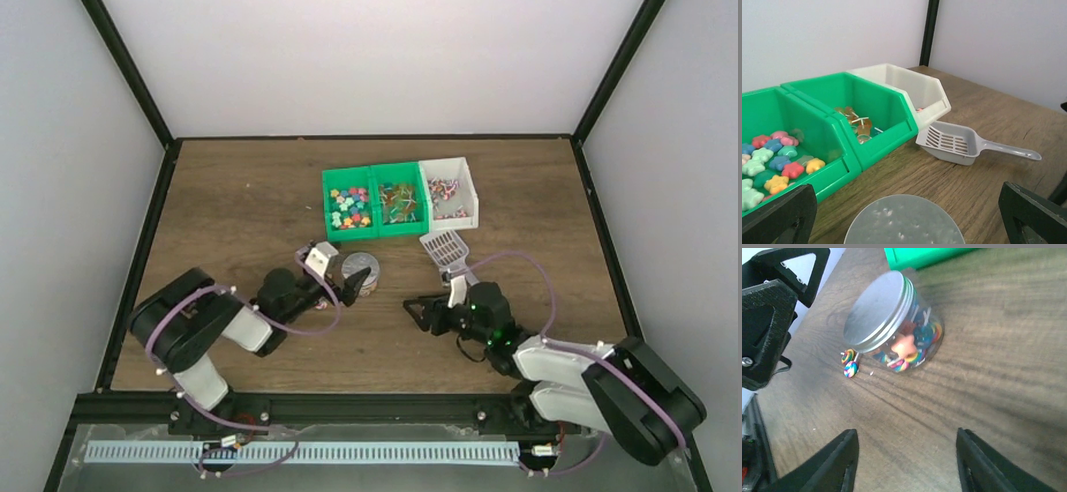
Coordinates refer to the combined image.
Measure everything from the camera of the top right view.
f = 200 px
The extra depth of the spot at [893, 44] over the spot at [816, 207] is 59 cm.
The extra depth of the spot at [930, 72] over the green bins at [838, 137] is 50 cm.
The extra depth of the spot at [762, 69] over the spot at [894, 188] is 18 cm.
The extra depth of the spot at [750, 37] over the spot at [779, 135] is 11 cm.
